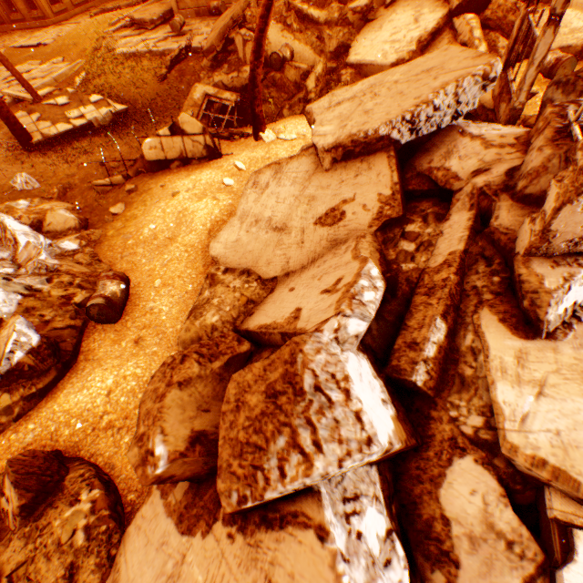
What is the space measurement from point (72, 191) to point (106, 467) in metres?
8.24

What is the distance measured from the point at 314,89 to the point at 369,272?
930cm

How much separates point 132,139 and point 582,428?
43.4ft

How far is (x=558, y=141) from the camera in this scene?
3006mm

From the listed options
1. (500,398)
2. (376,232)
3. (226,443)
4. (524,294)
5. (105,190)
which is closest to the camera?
(226,443)

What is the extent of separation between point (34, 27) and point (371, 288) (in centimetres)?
3951

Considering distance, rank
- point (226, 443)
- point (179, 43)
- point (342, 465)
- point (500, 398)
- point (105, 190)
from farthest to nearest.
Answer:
point (179, 43), point (105, 190), point (500, 398), point (226, 443), point (342, 465)

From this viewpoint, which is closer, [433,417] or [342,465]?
[342,465]

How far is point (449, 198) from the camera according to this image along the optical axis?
439 cm

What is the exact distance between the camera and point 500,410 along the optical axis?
2.56 meters

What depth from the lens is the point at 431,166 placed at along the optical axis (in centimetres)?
455

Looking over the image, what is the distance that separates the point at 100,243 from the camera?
662 cm

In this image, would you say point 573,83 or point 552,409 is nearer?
point 552,409

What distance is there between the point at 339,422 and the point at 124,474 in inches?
128

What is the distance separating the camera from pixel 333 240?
4.42 metres

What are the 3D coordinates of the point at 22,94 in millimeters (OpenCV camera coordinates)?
(-13505, -9895, 14625)

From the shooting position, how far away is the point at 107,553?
3.04 meters

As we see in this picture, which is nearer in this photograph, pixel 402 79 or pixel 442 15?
pixel 402 79

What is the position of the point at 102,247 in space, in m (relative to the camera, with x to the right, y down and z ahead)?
(-4.22, -0.99, 6.51)

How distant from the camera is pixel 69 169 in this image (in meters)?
9.35

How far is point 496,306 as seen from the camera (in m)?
3.14

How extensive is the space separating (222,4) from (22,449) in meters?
21.4

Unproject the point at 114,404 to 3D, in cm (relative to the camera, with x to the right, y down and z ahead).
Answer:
(-256, 162, 421)
